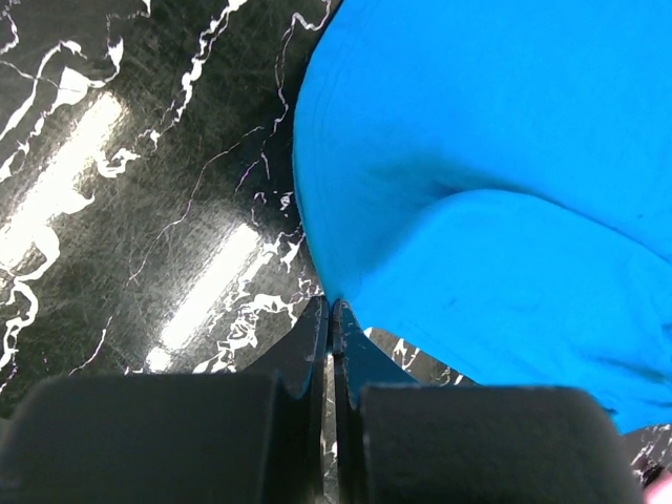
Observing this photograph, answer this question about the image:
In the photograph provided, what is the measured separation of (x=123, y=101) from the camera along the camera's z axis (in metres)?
0.23

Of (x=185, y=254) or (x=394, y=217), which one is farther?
(x=394, y=217)

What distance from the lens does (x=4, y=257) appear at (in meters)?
0.23

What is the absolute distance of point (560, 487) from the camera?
3.0 cm

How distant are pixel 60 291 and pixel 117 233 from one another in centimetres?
4.8

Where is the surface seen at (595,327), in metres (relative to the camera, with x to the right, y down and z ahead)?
(0.260, 0.072, 0.407)

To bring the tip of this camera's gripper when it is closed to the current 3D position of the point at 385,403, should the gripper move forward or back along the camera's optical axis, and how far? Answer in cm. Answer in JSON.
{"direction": "back", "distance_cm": 11.5}

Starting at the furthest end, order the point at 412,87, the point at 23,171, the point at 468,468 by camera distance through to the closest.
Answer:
the point at 412,87, the point at 23,171, the point at 468,468

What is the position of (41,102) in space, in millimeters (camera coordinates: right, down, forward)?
(-157, -81, 215)

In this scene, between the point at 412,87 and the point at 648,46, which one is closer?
the point at 412,87

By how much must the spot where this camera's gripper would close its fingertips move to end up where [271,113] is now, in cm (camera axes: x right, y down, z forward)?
(-4.0, -10.9, 10.9)

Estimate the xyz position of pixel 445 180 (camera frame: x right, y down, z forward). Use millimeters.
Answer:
(83, -58, 314)

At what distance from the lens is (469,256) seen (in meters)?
0.34

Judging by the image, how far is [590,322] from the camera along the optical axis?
0.40m

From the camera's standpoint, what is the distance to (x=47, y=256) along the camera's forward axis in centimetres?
23.7

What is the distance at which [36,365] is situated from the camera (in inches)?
9.91

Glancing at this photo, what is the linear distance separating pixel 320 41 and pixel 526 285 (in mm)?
266

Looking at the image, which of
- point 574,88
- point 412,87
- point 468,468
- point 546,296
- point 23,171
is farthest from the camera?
point 546,296

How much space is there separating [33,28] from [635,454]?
2.516 feet

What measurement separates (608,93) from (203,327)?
383mm

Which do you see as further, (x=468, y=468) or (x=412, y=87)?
(x=412, y=87)

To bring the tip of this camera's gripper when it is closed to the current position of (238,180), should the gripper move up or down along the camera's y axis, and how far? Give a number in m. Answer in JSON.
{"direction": "up", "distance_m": 0.068}

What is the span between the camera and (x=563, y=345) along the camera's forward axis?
399 mm

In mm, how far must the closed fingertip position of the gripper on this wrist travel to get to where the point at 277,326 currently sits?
163

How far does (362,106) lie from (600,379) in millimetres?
382

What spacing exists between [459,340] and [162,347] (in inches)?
9.61

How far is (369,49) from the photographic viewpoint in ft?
0.87
